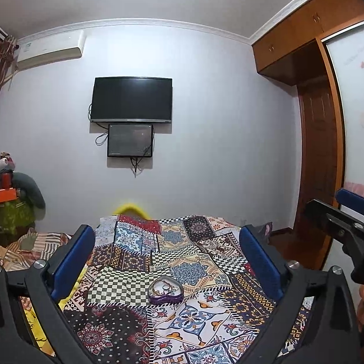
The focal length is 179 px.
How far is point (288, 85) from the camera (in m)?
1.80
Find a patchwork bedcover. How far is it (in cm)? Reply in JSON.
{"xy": [195, 250], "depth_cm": 69.2}
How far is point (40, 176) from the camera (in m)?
1.45
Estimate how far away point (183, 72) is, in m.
1.58
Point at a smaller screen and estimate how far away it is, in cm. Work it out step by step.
Pixel: (130, 140)
Endpoints: (107, 142), (153, 142)
Apparent size = 153 - 107 = 46 px
True size: about 40.4 cm
Distance from the camera = focal length * true size / apparent size = 179 * 40.4 / 46 = 157.2 cm
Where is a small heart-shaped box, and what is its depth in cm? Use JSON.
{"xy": [166, 289], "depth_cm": 43.6}
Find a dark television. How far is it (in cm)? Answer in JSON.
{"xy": [131, 100], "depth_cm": 146.8}
